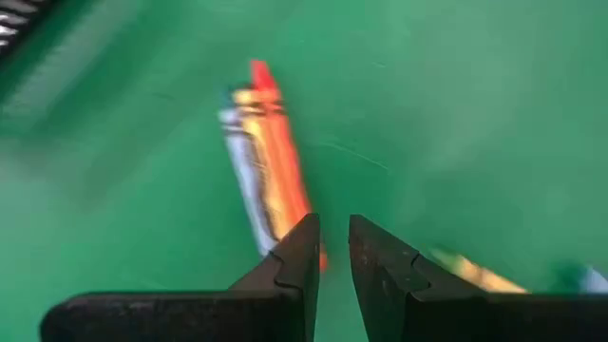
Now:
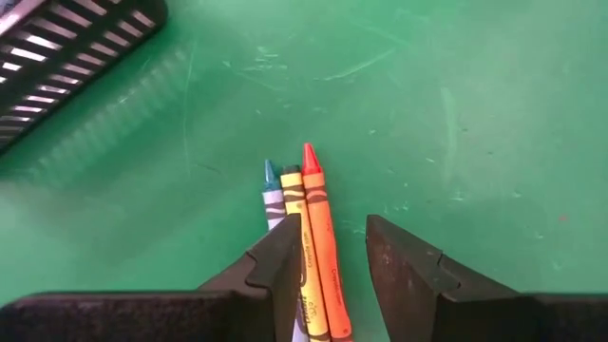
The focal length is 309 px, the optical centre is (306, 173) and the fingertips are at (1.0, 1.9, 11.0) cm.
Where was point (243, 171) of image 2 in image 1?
[201, 94]
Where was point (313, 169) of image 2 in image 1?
[268, 85]
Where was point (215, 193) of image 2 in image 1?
[176, 118]
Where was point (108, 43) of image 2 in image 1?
out of view
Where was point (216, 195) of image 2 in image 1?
[178, 120]
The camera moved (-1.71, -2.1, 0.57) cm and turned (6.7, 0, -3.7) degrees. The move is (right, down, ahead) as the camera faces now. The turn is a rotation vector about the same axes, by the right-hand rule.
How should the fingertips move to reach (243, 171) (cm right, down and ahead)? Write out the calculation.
In image 1: (201, 94)
Lens distortion: small
With the camera's turn undone = (201, 94) rotated by (-6.7, 0, 3.7) degrees = (208, 125)
Disparity in y = 125 − 171 = -46 px
Pixels from centre = 125 − 173 = -48 px
Depth = (focal length × move down − pixels from centre × move ahead) ÷ disparity = (309 × (-2.1) − (-48) × 0.57) ÷ (-46) = (-648.9 − (-27.36)) ÷ (-46) = -621.54 ÷ (-46) = 13.5 cm
Right of the camera = (x − centre x) × depth ÷ focal length = (243 − 306) × 13.5 ÷ 309 = -2.8 cm
Down from the camera = (y − centre y) × depth ÷ focal length = (171 − 173) × 13.5 ÷ 309 = -0.1 cm
From the fingertips = (right, down, depth) − fingertips = (-2.8, -0.1, 13.5) − (1.0, 1.9, 11.0) = (-3.8, -2.0, 2.5) cm
Between the fingers? no
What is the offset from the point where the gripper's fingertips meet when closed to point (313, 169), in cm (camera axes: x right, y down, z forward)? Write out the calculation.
In image 1: (268, 85)
Lens distortion: small
With the camera's turn undone = (268, 85) rotated by (-6.7, 0, 3.7) degrees = (273, 121)
Disparity in y = 121 − 169 = -48 px
Pixels from centre = 121 − 173 = -52 px
Depth = (focal length × move down − pixels from centre × move ahead) ÷ disparity = (309 × (-2.1) − (-52) × 0.57) ÷ (-48) = (-648.9 − (-29.64)) ÷ (-48) = -619.26 ÷ (-48) = 12.9 cm
Right of the camera = (x − centre x) × depth ÷ focal length = (313 − 306) × 12.9 ÷ 309 = 0.3 cm
Down from the camera = (y − centre y) × depth ÷ focal length = (169 − 173) × 12.9 ÷ 309 = -0.2 cm
From the fingertips = (right, down, depth) − fingertips = (0.3, -0.2, 12.9) − (1.0, 1.9, 11.0) = (-0.7, -2.1, 1.9) cm
Between the fingers? no
